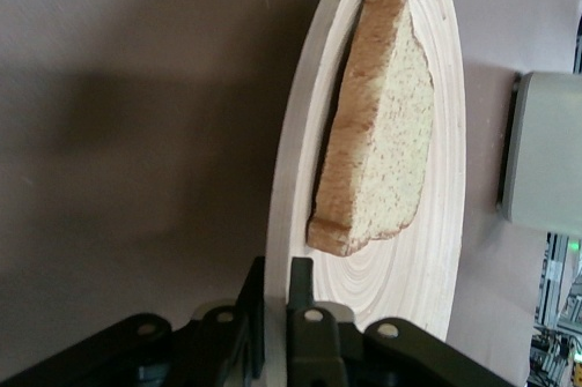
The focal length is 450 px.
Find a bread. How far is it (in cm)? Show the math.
Pixel: (381, 127)
Edge pixels: (354, 251), (409, 9)
Span in the image = √((409 - 354)² + (251 - 9)²) = 248 px
Actual span ≈ 9.9 cm
Depth = focal length · actual span / span in the image = 450 · 9.9 / 248 = 18.0 cm
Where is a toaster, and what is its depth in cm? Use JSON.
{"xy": [576, 156], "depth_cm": 63.9}
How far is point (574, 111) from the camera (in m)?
0.642
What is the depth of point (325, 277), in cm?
20.1
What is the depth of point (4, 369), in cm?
15.1
